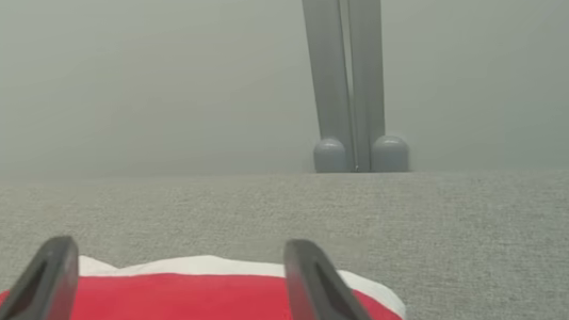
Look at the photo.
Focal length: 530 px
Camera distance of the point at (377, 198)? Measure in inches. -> 13.2 inches
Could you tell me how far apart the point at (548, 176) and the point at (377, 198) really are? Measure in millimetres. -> 93 millimetres
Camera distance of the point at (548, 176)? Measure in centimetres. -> 33.8 centimetres
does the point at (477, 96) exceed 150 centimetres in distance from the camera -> No
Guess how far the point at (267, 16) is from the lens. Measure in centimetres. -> 61.3 centimetres
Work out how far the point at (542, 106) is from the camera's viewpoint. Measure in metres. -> 0.606 metres
